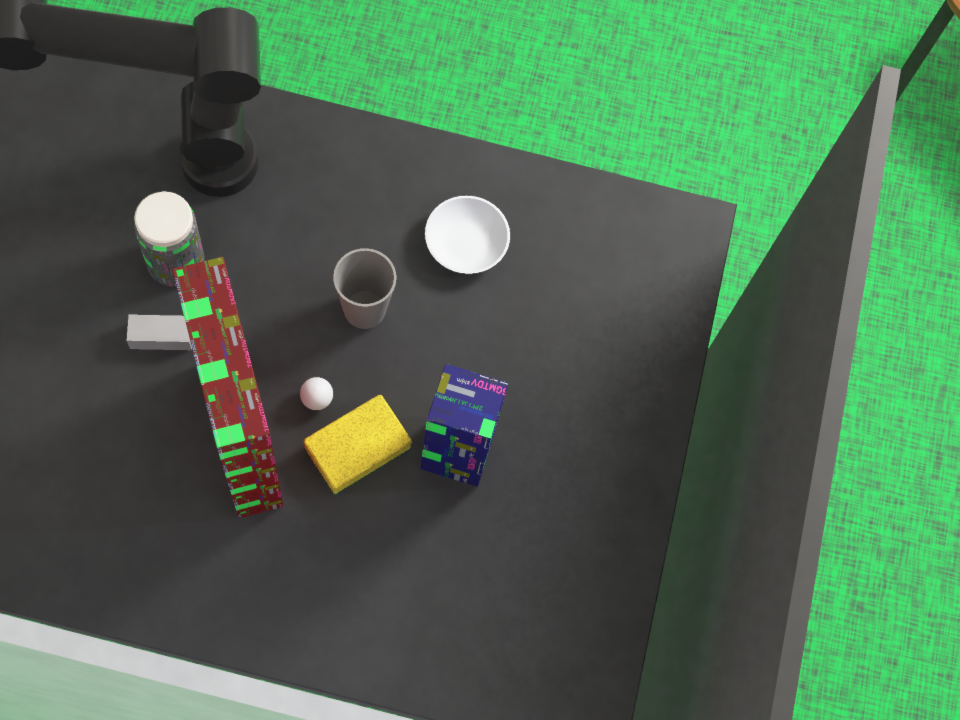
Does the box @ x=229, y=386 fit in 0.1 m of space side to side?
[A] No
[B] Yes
[B] Yes
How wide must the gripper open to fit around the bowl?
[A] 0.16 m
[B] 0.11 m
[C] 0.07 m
[B] 0.11 m
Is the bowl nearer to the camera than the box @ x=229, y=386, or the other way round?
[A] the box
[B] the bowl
[A] the box
